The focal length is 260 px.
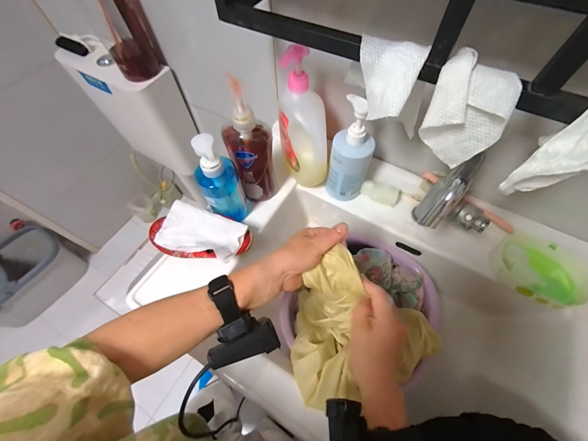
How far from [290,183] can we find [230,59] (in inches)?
17.68

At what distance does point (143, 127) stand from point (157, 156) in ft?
0.476

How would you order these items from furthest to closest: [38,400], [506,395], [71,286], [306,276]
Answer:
[71,286], [506,395], [306,276], [38,400]

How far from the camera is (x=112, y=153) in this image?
50.74 inches

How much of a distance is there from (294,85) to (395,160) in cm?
25.0

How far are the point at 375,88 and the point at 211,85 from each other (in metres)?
0.631

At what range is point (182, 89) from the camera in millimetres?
749

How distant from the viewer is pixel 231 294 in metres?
0.295

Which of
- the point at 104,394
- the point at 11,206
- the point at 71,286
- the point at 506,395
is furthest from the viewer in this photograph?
the point at 71,286

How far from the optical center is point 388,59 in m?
0.283

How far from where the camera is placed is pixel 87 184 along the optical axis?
1.310 m

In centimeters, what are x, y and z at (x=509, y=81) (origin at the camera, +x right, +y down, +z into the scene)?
(20.9, -13.4, 25.2)

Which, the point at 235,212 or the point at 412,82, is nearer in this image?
the point at 412,82

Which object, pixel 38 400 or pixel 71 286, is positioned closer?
pixel 38 400

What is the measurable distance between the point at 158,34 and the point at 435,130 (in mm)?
709

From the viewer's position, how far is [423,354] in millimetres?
418

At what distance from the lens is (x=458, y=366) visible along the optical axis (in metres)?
0.517

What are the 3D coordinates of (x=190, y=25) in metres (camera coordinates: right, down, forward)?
(-0.258, -0.486, 0.648)

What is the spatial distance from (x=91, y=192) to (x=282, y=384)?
57.39 inches

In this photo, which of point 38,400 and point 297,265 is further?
point 297,265

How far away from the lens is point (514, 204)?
475mm

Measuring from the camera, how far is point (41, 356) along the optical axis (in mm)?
222

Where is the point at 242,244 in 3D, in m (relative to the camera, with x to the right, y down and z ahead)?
(-0.093, 0.044, 0.472)
